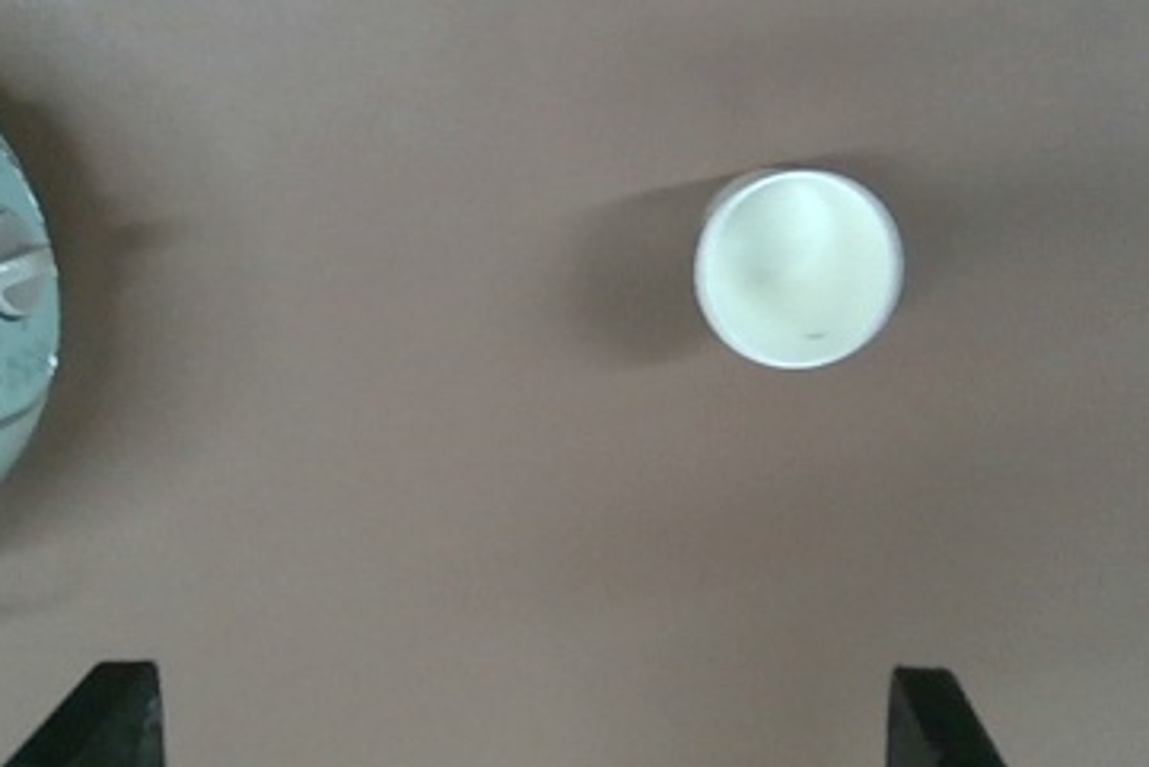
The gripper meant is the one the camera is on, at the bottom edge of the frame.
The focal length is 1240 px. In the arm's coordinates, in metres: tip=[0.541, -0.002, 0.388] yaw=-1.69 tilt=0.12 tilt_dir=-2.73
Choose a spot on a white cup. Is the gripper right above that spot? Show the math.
White cup: pixel (800, 253)
Going straight down, the gripper lands at: (526, 244)
Offset right in the image ≈ 0.122 m
Offset up in the image ≈ -0.007 m
Image right, in the arm's axes = (cos(yaw), sin(yaw)) = (cos(-1.69), sin(-1.69)) = (-0.119, -0.993)
Image up, in the arm's axes = (-sin(yaw), cos(yaw)) = (0.993, -0.119)
Move = offset right × image right + offset up × image up = 0.122 × (-0.119, -0.993) + (-0.007) × (0.993, -0.119) = (-0.021, -0.120) m
New position = tip + move = (0.541, -0.002) + (-0.021, -0.120) = (0.520, -0.122) m
Distance to move = √((-0.021)² + (-0.120)²) = 0.122 m
Lined up (within 0.02 m)? 0.122 ≥ 0.02, so no
